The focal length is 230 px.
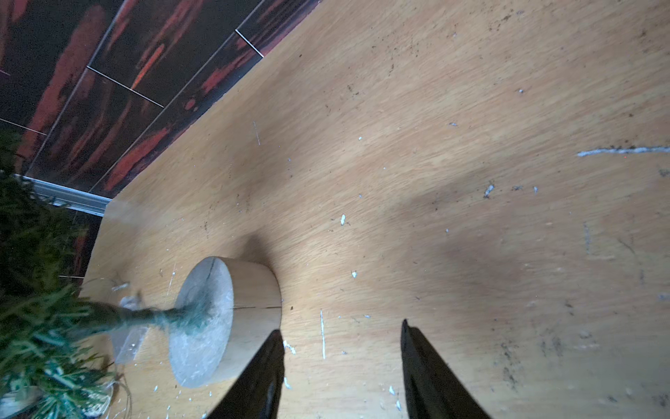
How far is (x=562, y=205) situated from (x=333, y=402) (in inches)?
7.29

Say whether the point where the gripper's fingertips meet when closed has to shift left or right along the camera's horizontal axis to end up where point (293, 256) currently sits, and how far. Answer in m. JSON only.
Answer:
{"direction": "left", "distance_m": 0.044}

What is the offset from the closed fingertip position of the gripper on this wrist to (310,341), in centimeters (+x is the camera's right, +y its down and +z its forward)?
(-2.4, 5.0, 9.3)

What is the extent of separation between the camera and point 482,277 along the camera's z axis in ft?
0.456

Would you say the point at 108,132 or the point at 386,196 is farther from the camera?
the point at 108,132

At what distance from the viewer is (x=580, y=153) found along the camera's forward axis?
0.431ft

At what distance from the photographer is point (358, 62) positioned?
25.7cm

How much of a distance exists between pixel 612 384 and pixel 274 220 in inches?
9.90

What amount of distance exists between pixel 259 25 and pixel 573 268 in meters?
0.477

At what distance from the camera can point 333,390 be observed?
0.550 ft

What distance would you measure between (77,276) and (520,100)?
100.0 cm

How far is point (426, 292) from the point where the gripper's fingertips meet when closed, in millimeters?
81

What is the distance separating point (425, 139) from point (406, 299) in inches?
4.49

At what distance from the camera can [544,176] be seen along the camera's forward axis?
5.40 inches

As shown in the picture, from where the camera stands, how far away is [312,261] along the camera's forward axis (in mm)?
210

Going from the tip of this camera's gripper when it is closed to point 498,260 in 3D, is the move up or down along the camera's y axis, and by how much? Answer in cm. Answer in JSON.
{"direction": "up", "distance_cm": 2.2}

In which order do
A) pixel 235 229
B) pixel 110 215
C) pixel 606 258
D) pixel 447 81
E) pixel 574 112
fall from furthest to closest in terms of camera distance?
pixel 110 215, pixel 235 229, pixel 447 81, pixel 574 112, pixel 606 258

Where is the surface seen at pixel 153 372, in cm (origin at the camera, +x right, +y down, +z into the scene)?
(-23.9, 19.7, 30.0)

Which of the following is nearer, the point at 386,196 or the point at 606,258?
the point at 606,258

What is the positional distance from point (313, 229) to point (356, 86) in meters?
0.148

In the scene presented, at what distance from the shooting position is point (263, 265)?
23.5 centimetres

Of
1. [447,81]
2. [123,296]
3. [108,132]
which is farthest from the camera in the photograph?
[108,132]

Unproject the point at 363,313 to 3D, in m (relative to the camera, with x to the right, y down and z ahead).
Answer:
(0.018, 0.072, 0.172)

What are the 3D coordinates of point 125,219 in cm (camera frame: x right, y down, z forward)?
(-49.9, 2.5, 54.7)

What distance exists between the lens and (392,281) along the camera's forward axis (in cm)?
16.7

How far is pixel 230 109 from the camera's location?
401mm

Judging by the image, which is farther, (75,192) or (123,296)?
(75,192)
